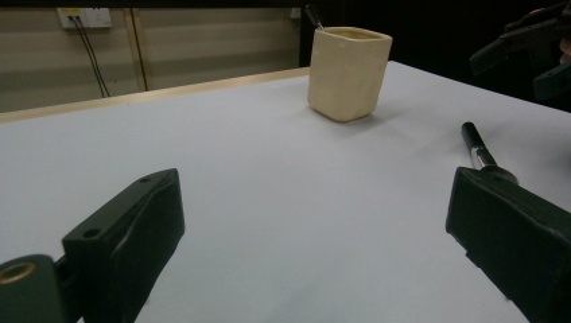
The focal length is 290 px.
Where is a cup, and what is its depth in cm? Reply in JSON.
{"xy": [352, 50], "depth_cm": 34.3}
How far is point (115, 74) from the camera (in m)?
1.326
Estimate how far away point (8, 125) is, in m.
0.331
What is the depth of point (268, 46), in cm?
177.4
